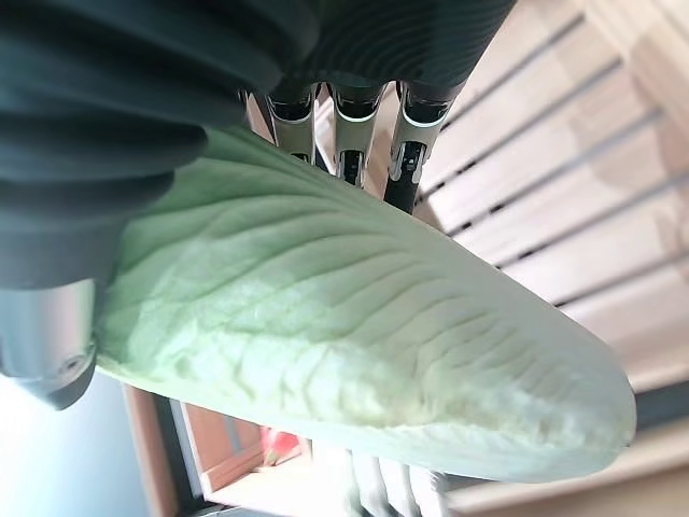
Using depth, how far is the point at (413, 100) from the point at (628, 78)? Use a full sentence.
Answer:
The vector from the point at (413, 100) to the point at (628, 78) has a length of 46.2 centimeters.
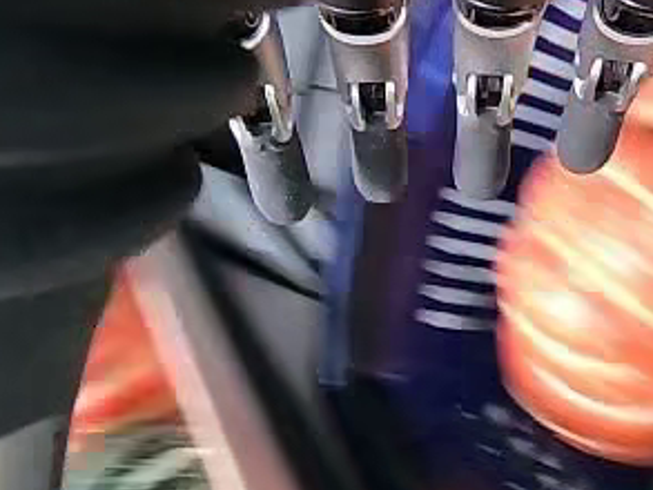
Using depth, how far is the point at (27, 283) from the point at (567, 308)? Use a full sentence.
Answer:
The vector from the point at (27, 283) to the point at (567, 308) has a length of 32.0 centimeters.
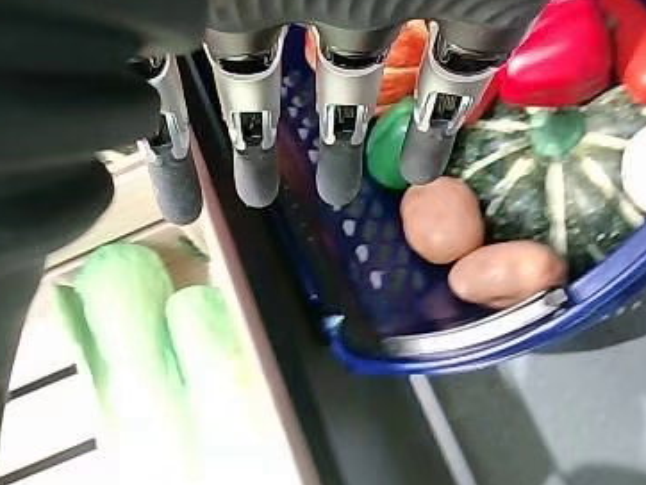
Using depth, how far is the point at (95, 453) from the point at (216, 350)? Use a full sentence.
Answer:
The vector from the point at (95, 453) to the point at (216, 350) has a length of 17.8 centimeters.
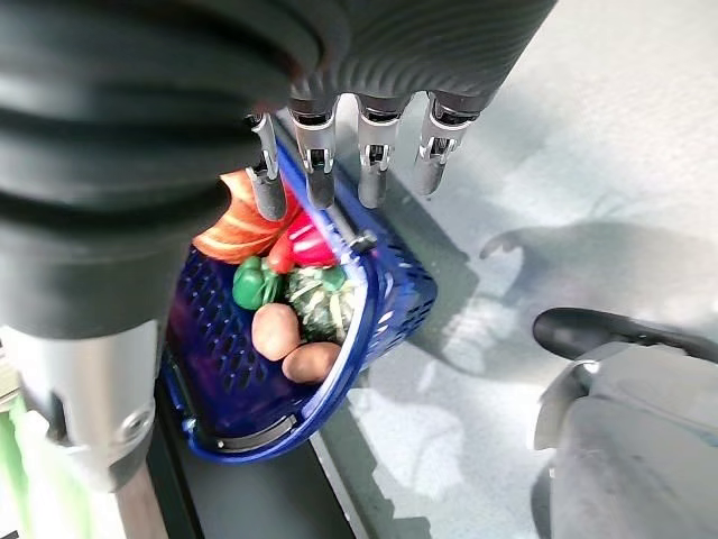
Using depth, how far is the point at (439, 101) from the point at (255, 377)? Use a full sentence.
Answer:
The vector from the point at (439, 101) to the point at (255, 377) has a length of 46.3 centimeters.
